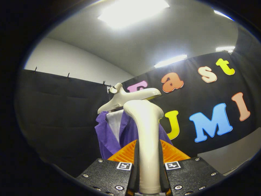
What's the z-distance of the purple garment @ 107,136 from the camera? [centimeters] Number only. Answer: 34.9
What's the z-distance of the cream-white garment steamer @ 147,127 from the camera? [centimeters] Number only. Answer: 12.3
What's the z-distance of pixel 188,49 from the camera? [centimeters] Number only. Answer: 190.2
